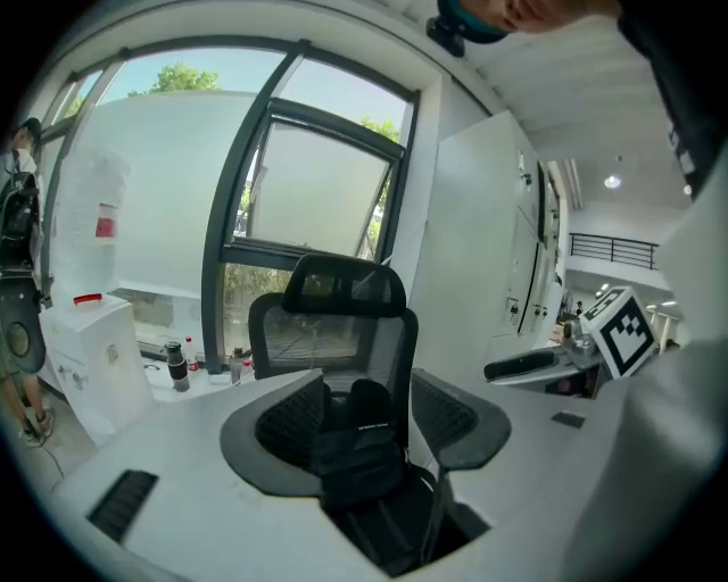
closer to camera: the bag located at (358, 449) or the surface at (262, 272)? the bag located at (358, 449)
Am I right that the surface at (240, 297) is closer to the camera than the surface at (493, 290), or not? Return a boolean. false
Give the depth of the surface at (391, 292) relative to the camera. 51.2 cm
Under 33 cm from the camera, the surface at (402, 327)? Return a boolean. false
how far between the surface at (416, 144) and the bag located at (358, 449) 148.4 cm
